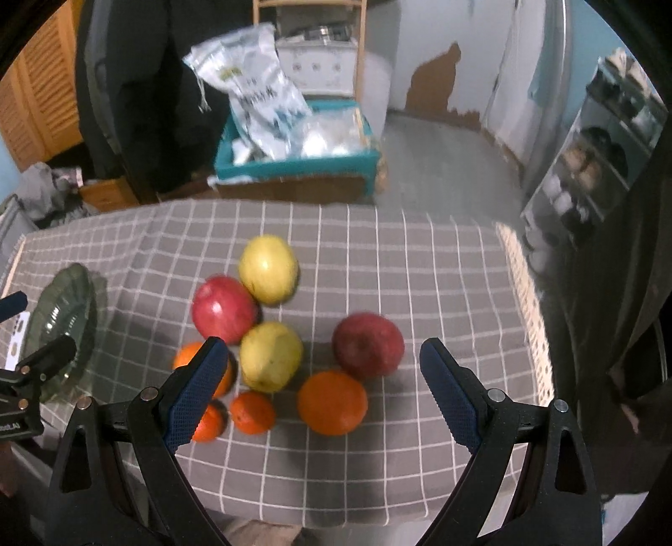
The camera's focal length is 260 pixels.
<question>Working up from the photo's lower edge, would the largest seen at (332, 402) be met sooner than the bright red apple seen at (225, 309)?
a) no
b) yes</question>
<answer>b) yes</answer>
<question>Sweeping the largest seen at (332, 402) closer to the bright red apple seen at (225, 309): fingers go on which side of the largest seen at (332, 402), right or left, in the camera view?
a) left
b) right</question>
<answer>b) right</answer>
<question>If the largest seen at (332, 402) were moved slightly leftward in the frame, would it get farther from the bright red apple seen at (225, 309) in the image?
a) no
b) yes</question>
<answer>a) no</answer>
